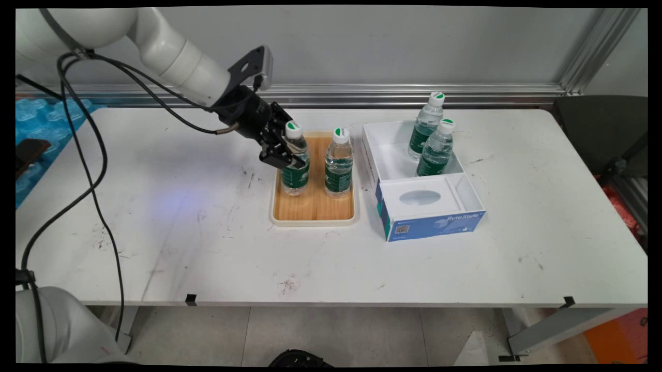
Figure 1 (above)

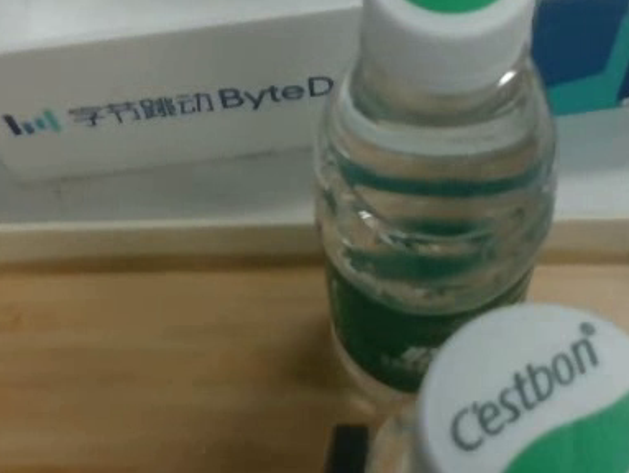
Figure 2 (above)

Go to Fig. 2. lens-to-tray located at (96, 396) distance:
13.5 inches
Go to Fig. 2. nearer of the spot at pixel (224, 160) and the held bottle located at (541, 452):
the held bottle located at (541, 452)
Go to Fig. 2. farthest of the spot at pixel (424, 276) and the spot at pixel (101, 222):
the spot at pixel (101, 222)
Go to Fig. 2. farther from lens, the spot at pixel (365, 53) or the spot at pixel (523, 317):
the spot at pixel (365, 53)
